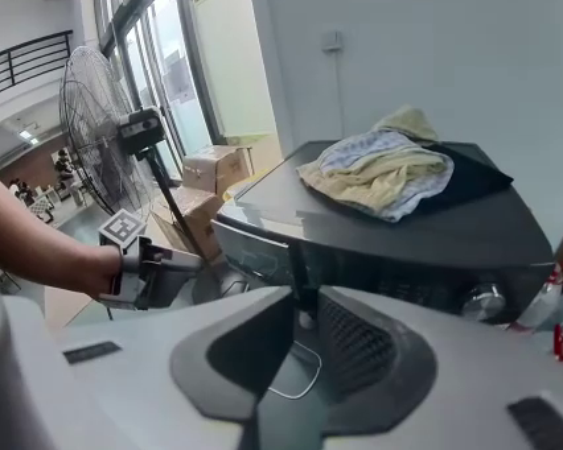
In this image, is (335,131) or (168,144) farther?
(168,144)

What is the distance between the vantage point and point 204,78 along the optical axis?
1488 millimetres

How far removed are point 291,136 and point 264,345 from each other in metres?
1.099

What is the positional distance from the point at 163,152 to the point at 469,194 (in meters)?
3.339

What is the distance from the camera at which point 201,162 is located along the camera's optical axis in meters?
1.459

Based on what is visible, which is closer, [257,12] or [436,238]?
[436,238]

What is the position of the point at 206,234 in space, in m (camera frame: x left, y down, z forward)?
(0.538, 0.074, 1.433)

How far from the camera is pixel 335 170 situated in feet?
1.200

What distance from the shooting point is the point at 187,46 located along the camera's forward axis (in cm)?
128.9

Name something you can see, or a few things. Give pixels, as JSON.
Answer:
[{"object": "silver knob", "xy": [484, 302]}]

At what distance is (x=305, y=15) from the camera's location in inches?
23.10

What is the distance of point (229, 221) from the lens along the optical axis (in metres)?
0.416

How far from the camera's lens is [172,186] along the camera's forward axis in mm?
3030

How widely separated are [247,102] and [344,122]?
3.169 ft

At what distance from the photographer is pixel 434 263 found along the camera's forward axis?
0.688 feet

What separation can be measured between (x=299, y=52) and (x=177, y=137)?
2069 millimetres

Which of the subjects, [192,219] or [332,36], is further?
[192,219]

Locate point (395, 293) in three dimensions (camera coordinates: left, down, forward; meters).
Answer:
(-0.165, 0.107, 0.266)
